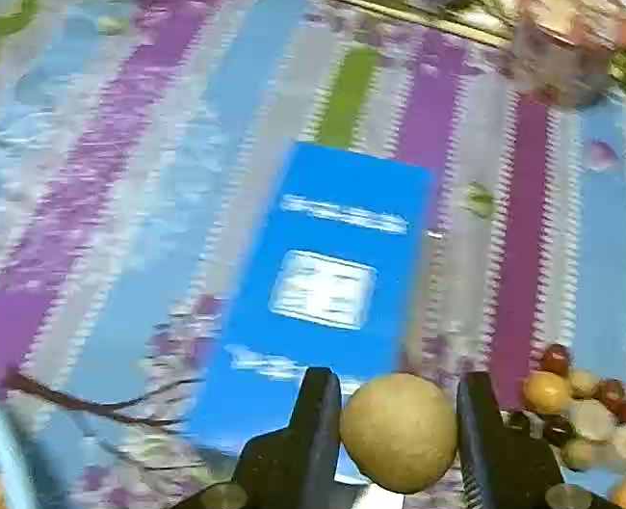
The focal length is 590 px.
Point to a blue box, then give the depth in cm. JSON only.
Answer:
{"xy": [326, 291], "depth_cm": 27.6}

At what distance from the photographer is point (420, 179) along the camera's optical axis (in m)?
0.312

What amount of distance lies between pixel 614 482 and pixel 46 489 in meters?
0.435

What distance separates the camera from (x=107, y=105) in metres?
0.597

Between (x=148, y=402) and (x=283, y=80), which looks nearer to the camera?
(x=148, y=402)

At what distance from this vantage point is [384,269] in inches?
11.11

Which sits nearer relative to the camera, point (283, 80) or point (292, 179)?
point (292, 179)

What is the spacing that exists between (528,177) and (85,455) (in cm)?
46.6

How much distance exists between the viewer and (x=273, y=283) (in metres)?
0.278

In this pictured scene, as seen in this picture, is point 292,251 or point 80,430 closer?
point 292,251

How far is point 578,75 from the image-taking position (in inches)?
21.67

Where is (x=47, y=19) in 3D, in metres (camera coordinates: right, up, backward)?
(-0.353, 0.294, -0.669)

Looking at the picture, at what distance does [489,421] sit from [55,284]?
469 mm

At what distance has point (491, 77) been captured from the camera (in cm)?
61.9

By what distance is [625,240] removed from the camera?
506mm

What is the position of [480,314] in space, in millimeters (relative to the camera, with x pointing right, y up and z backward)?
(135, -49, -465)

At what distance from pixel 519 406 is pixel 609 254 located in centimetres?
17.8

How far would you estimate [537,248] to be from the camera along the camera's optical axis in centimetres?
50.5

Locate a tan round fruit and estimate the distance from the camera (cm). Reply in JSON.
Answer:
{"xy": [398, 430], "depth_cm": 10.9}
